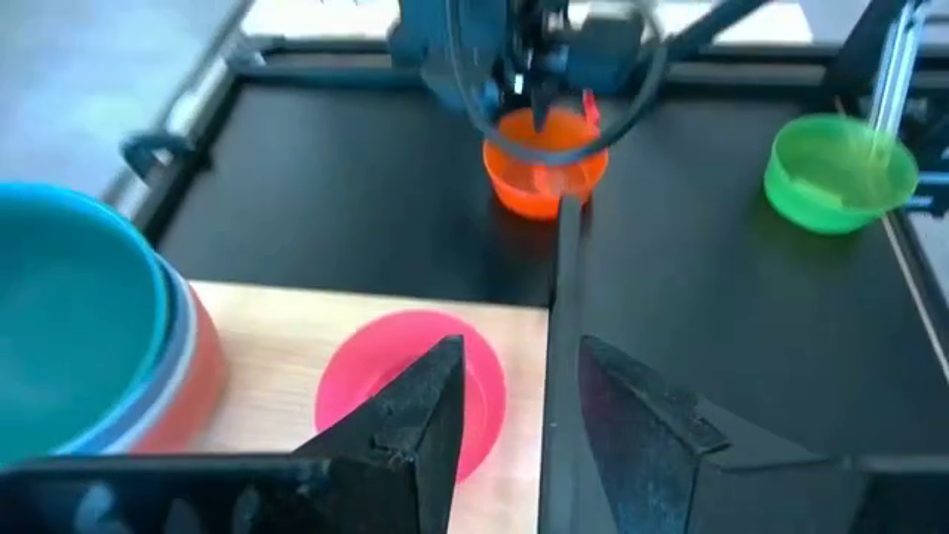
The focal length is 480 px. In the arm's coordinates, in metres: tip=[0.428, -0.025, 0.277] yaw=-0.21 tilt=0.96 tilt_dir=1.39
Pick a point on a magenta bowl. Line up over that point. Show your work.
Magenta bowl: at (372, 373)
Where the gripper would land: (512, 513)
Gap right in the picture ~ -0.090 m
Gap up in the picture ~ 0.080 m
Picture right, in the arm's axes = (cos(yaw), sin(yaw)) = (cos(-0.21), sin(-0.21)) = (0.978, -0.208)
Picture up, in the arm's axes = (-sin(yaw), cos(yaw)) = (0.208, 0.978)
Move = gap right * picture right + gap up * picture up = -0.090 * (0.978, -0.208) + 0.080 * (0.208, 0.978) = (-0.071, 0.097) m
New position = tip + move = (0.428, -0.025) + (-0.071, 0.097) = (0.357, 0.072) m
Distance to move = sqrt((-0.071)**2 + 0.097**2) = 0.120 m
Already lined up (within 0.02 m)? 0.120 >= 0.02, so no
